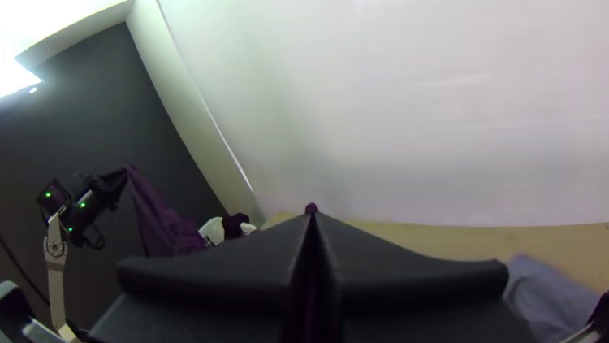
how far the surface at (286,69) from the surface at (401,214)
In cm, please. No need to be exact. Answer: 65 centimetres
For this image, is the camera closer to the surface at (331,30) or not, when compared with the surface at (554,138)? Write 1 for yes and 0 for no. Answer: 0
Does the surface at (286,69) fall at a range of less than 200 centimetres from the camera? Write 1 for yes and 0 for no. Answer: 1
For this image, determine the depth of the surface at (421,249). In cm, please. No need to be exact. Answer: 68 centimetres
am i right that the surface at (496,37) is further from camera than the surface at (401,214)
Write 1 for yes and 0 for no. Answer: 0
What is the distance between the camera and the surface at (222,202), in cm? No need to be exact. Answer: 199 centimetres
